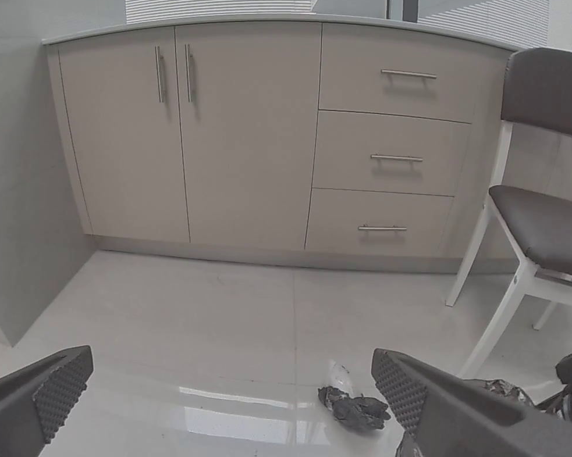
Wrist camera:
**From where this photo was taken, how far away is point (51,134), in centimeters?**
70.9cm

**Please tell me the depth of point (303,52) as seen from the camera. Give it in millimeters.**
685mm

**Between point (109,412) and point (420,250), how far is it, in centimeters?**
100.5cm

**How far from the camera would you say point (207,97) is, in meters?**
0.733m

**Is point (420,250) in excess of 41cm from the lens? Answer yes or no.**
Yes

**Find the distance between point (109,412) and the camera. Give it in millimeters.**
542mm

